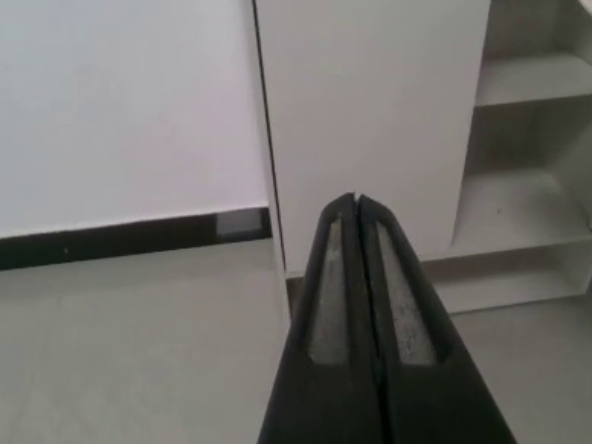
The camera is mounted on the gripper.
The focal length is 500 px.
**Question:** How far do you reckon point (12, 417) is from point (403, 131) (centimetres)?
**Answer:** About 54.4 cm

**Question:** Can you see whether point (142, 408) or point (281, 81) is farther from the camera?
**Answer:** Point (142, 408)

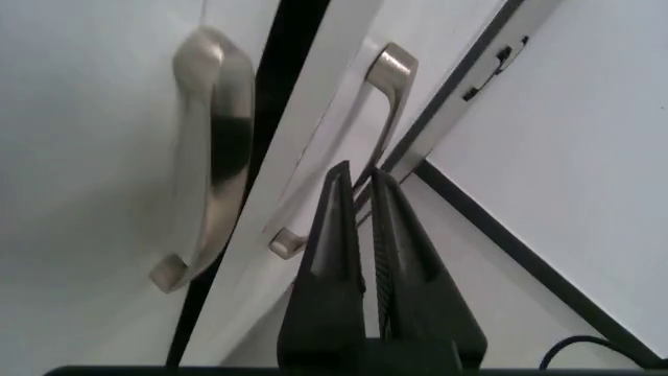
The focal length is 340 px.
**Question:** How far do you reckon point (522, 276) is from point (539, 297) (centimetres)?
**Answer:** About 6.1 cm

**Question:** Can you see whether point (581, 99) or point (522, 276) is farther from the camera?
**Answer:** Point (522, 276)

